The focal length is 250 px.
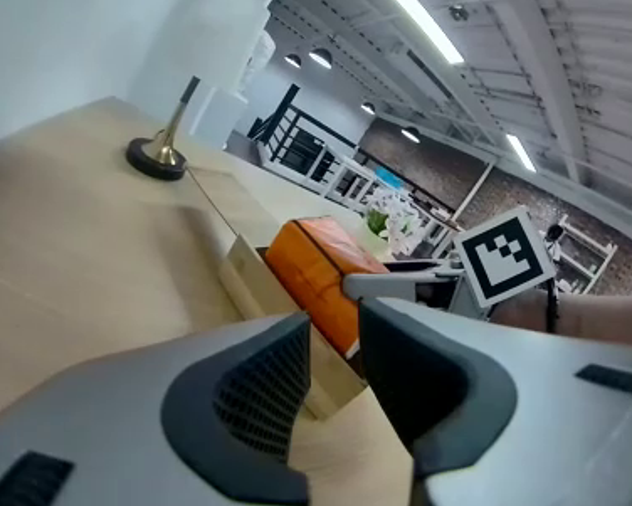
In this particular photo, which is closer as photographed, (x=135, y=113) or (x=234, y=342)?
(x=234, y=342)

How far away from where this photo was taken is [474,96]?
118.98 inches

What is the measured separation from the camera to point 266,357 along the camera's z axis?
89 millimetres

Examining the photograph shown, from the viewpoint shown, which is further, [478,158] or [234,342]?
[478,158]

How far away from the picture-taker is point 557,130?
6.798ft

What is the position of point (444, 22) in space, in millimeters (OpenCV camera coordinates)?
(1492, -2558, 1894)

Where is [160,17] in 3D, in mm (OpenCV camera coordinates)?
(-521, -692, 508)

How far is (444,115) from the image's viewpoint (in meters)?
3.790

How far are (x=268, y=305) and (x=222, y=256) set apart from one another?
0.141 m

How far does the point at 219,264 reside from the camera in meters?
0.378

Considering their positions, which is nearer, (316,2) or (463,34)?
(463,34)

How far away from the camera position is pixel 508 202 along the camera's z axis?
3644 mm

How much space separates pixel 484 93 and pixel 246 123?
4354 mm

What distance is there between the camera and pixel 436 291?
225mm

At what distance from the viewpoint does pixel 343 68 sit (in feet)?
13.143

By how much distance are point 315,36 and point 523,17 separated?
4.096m

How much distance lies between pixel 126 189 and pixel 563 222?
5.041 meters

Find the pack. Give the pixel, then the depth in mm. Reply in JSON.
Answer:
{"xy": [313, 263], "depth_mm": 286}
